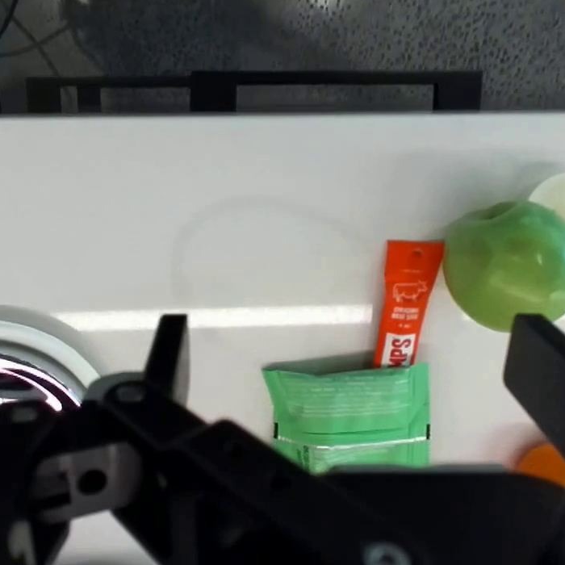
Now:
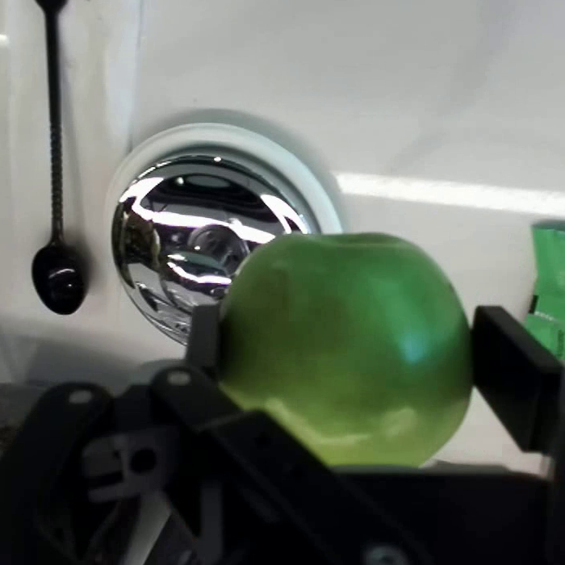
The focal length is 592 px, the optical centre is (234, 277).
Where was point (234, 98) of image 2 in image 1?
out of view
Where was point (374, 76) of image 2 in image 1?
[119, 268]
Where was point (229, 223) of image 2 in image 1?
hidden
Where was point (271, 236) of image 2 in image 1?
hidden
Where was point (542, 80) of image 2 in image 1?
[245, 263]
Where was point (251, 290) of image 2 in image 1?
moved
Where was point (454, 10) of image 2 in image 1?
[172, 218]
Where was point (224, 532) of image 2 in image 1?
on the gripper
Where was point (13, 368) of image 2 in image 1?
out of view
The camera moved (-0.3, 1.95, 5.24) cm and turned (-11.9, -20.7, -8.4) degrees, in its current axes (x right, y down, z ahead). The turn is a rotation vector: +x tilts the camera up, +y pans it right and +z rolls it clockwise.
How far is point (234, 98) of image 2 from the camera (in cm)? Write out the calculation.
Match in image 1: out of view, so can't triangulate
Estimated depth ≈ 31.6 cm
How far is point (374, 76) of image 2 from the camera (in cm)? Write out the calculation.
Match in image 1: (119, 268)
Lens distortion: small
Without the rotation = (119, 268) rotated by (11.9, 20.7, 8.4) degrees = (347, 141)
Shift in y = 141 - 76 = 65 px
Pixels from centre = 141 - 277 = -136 px
Depth = (focal length · move down - pixels from centre · move ahead) / shift = (592 · 1.95 - (-136) · 5.24) / 65 = (1154.4 - (-712.64)) / 65 = 1867.04 / 65 = 28.7 cm
